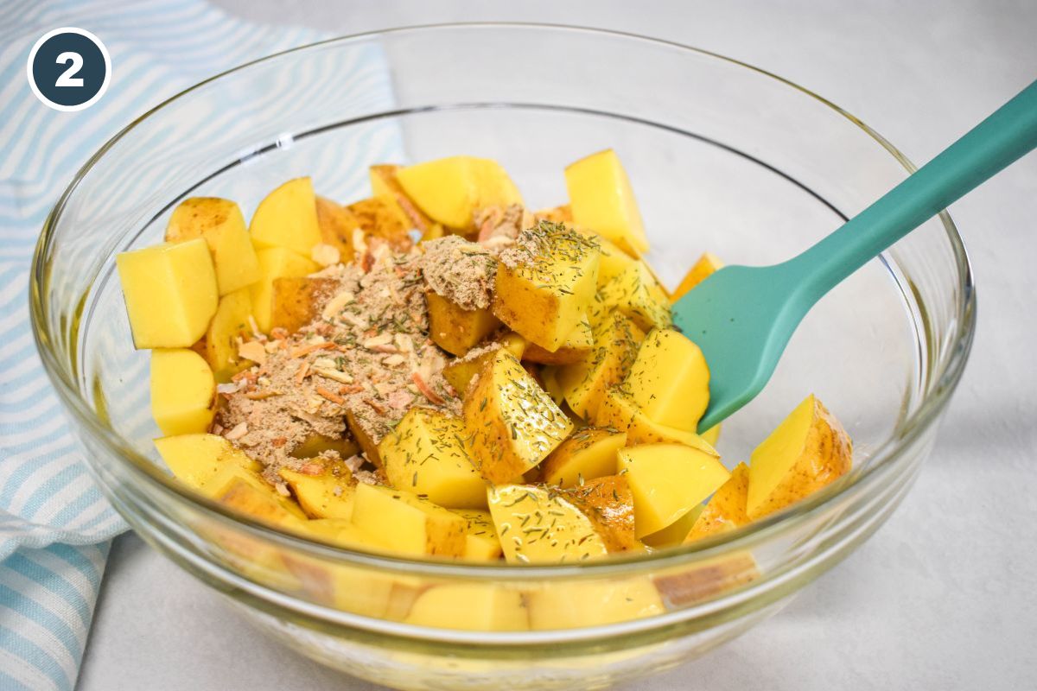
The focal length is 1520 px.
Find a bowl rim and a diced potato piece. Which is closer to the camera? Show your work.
Bowl rim: at (523, 573), depth ~ 35.4 cm
Diced potato piece: at (510, 420), depth ~ 43.6 cm
Compare the depths: 35.4 < 43.6
Closer to the camera: bowl rim
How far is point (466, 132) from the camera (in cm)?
60.3
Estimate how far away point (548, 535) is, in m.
0.400
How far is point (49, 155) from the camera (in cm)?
56.9
